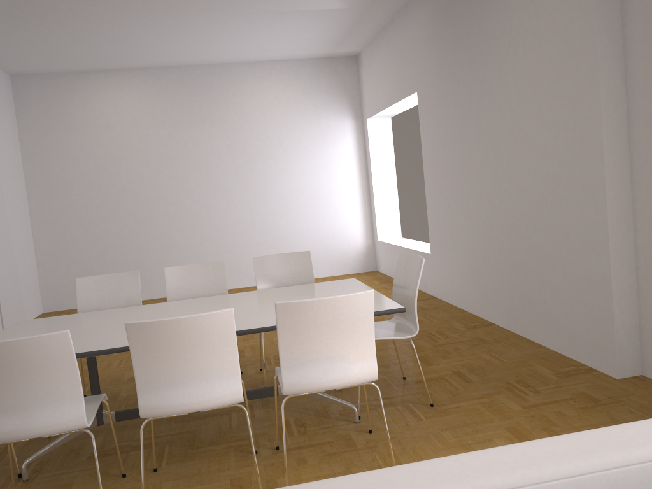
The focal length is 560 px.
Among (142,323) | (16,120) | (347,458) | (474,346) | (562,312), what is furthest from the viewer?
(16,120)

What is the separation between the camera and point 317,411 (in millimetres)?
3639

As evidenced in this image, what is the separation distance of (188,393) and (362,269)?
683 cm

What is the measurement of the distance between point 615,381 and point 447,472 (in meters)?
3.10

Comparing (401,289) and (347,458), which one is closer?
(347,458)

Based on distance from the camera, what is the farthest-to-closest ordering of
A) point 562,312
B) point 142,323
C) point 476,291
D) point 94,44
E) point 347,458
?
point 94,44
point 476,291
point 562,312
point 347,458
point 142,323

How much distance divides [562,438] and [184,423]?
2966 mm

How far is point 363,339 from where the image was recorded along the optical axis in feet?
8.96

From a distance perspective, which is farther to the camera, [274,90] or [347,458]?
[274,90]

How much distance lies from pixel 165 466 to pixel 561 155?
3271 millimetres

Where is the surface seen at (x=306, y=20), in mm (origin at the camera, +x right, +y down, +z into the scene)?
(-238, -2608, 6923)

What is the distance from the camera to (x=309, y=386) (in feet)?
8.81

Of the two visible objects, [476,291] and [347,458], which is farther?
[476,291]

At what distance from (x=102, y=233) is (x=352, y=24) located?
475 centimetres

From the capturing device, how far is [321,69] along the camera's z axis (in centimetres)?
898

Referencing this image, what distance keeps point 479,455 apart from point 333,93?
8.35 meters

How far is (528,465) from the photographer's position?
42.4 inches

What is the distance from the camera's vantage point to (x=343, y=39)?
7985 millimetres

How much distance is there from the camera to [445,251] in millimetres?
6337

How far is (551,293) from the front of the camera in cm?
434

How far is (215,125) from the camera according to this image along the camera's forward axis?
8737mm

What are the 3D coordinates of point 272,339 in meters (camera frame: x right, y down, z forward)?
(-0.53, 1.05, 5.56)

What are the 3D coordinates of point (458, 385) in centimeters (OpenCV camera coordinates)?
(91, 104, 385)
